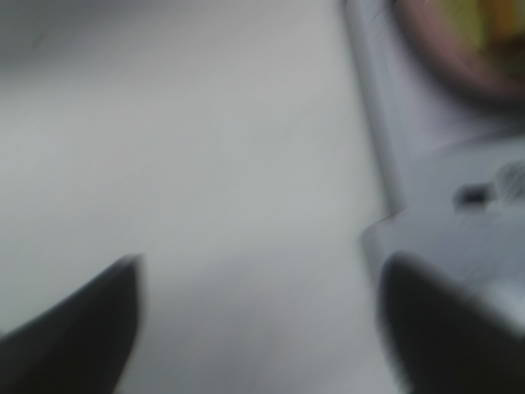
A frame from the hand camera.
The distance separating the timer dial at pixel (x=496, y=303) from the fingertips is 6.1 in.
